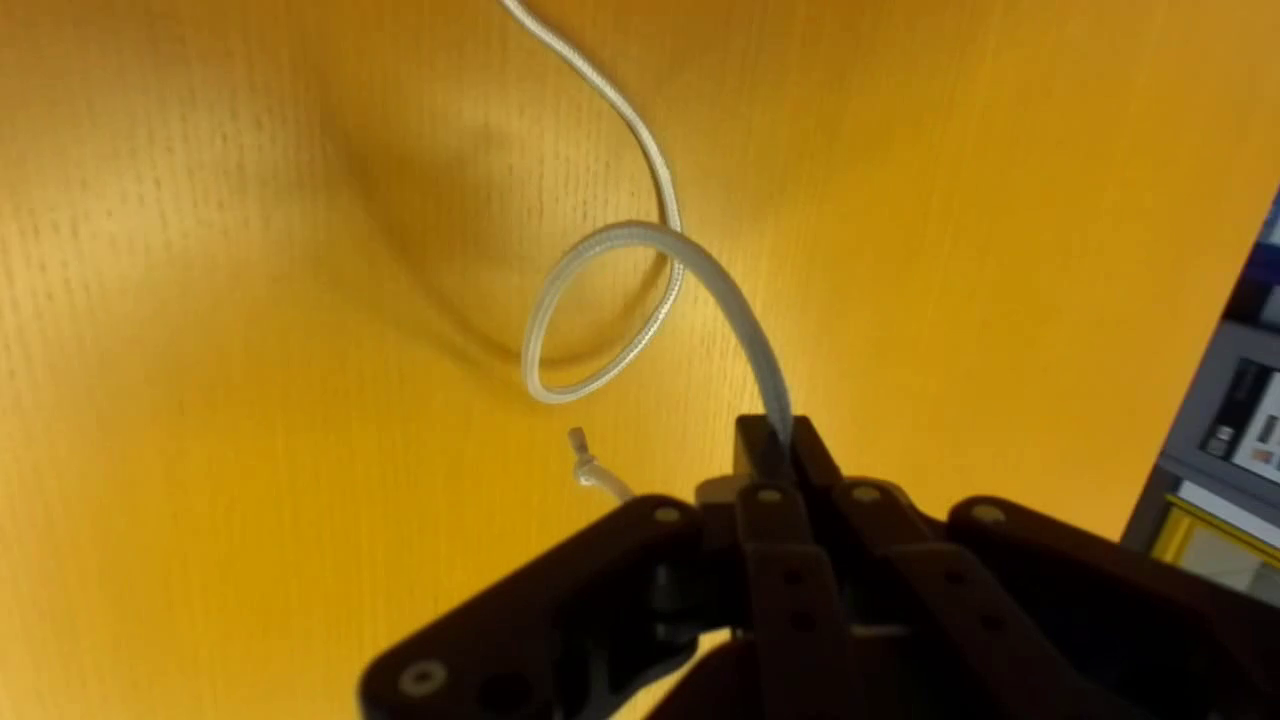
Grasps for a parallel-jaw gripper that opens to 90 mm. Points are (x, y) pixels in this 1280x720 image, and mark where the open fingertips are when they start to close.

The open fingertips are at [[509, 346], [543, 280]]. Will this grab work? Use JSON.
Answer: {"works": false, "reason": "slips"}

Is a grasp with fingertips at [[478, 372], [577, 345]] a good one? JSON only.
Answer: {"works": true}

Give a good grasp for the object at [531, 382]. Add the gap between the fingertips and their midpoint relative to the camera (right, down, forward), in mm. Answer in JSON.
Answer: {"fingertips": [[494, 368], [561, 351]], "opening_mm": 30, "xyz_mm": [-49, -2, 315]}

